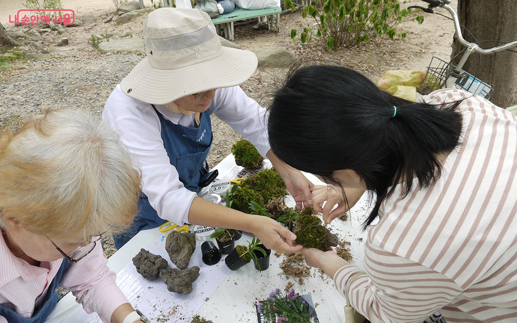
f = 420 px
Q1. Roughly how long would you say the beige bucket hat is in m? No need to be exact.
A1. 0.3 m

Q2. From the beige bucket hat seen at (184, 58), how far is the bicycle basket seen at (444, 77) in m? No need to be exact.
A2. 1.2 m

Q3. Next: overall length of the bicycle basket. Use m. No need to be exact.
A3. 0.3 m

